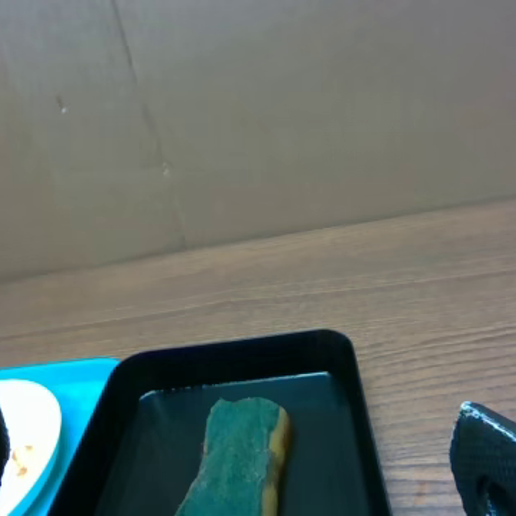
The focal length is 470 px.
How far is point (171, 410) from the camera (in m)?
0.365
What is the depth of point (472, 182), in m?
0.579
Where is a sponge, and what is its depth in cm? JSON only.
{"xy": [248, 424], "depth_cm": 29.9}
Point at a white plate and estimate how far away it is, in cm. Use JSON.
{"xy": [27, 403], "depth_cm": 38.4}
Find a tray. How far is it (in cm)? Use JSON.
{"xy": [134, 467], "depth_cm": 32.3}
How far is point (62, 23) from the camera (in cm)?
53.5
